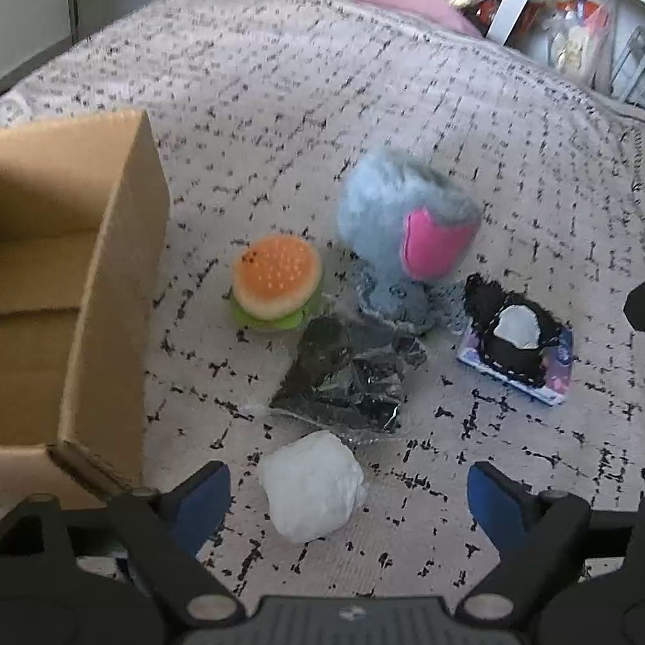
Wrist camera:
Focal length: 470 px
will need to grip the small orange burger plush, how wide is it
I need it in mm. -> 46 millimeters
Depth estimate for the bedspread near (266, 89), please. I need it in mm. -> 402 millimeters
